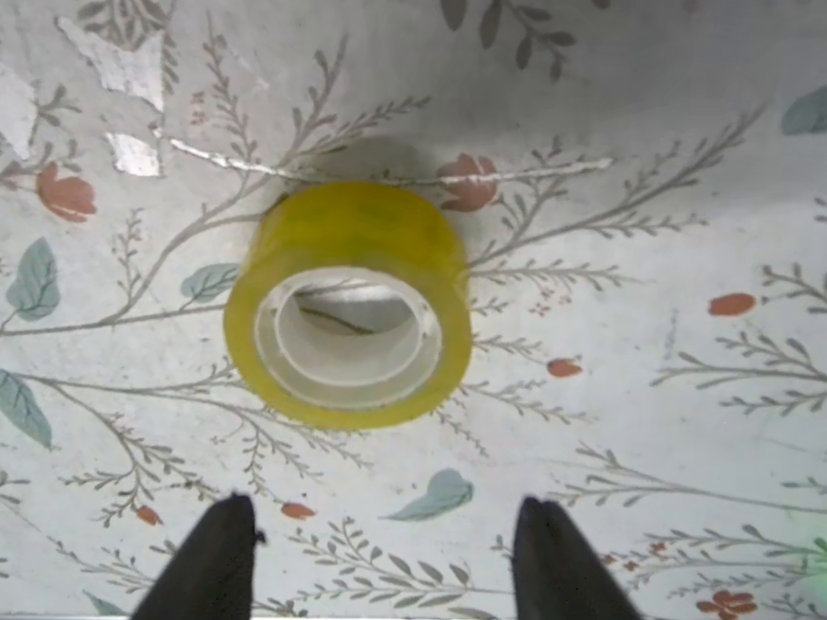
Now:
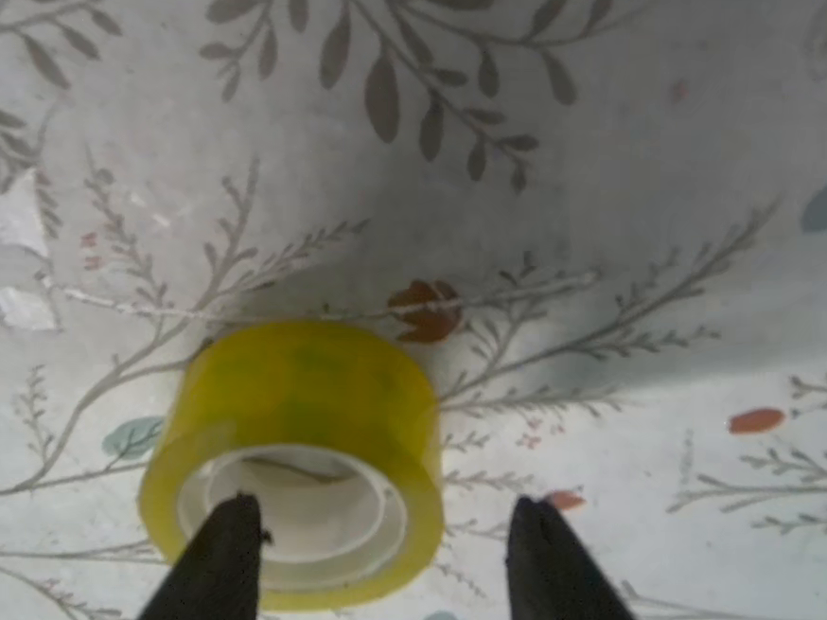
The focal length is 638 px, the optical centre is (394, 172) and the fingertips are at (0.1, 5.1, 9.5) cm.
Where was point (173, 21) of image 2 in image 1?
out of view
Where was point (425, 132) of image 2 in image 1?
[485, 23]
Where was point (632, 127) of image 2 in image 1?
[652, 32]
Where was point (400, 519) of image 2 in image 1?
[436, 351]
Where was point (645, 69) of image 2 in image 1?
out of view
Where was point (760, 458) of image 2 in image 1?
[732, 340]
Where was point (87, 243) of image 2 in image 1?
[197, 100]
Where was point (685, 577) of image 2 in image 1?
[661, 450]
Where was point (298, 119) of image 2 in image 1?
[384, 4]
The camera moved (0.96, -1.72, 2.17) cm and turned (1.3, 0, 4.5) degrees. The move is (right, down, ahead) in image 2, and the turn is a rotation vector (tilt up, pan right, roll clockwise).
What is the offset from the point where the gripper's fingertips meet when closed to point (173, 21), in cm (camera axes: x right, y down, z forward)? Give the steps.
In image 1: out of view, so can't triangulate
Depth by eye ≈ 8.2 cm
Right of the camera = (x - centre x) * depth / focal length = (173 - 394) * 8.2 / 638 = -2.8 cm
Down from the camera = (y - centre y) * depth / focal length = (21 - 172) * 8.2 / 638 = -1.9 cm
From the fingertips = (right, down, depth) - fingertips = (-2.8, -1.9, 8.2) - (0.1, 5.1, 9.5) = (-2.9, -7.0, -1.3) cm
Between the fingers? no
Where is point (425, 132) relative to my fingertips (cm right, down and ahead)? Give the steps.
In image 1: (485, 23)
Lens distortion: small, but non-square pixels can throw off triangulation
Depth by eye ≈ 8.8 cm
Right of the camera = (x - centre x) * depth / focal length = (425 - 394) * 8.8 / 638 = 0.4 cm
Down from the camera = (y - centre y) * depth / focal length = (132 - 172) * 8.8 / 638 = -0.6 cm
From the fingertips = (right, down, depth) - fingertips = (0.4, -0.6, 8.8) - (0.1, 5.1, 9.5) = (0.3, -5.7, -0.7) cm
Between the fingers? no
